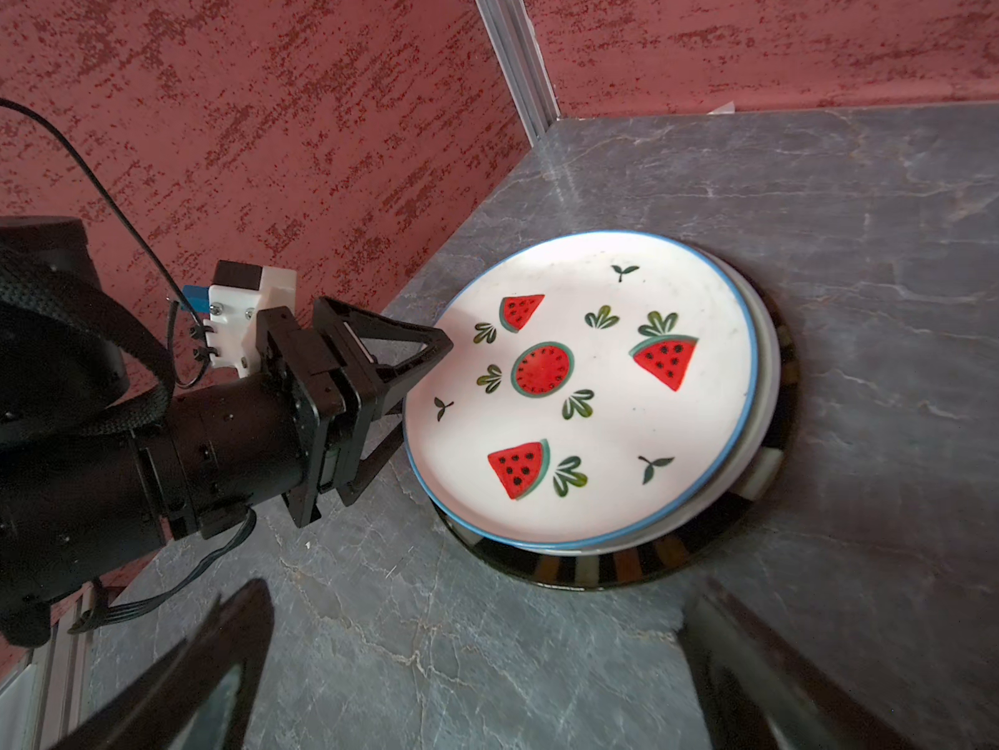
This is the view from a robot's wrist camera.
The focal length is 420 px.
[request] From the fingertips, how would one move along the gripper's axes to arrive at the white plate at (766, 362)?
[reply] The move is 13.9 cm to the right, 0.0 cm up and 11.9 cm forward.
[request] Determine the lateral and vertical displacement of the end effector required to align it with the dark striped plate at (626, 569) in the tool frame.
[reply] To center the dark striped plate at (626, 569) on the tool axis, the gripper moves 6.8 cm to the right and 7.2 cm down.
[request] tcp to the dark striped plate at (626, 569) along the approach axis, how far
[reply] 6.9 cm.
